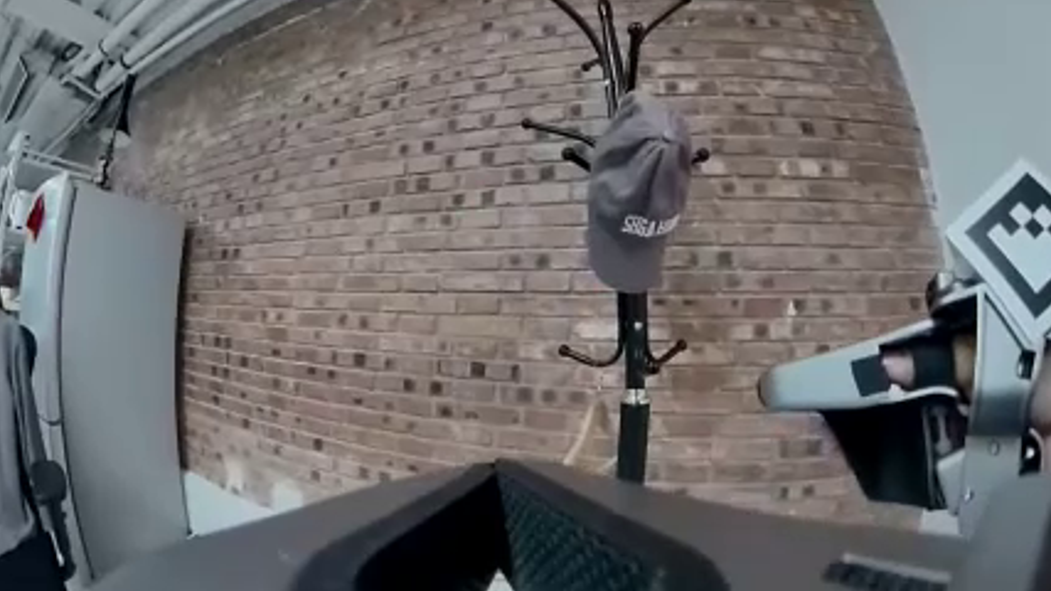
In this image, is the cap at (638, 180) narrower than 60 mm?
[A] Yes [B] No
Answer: B
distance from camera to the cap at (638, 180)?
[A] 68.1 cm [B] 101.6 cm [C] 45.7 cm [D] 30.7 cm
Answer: C
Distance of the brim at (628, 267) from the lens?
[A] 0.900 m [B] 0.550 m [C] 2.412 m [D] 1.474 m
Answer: B
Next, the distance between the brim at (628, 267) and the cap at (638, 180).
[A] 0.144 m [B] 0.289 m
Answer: A
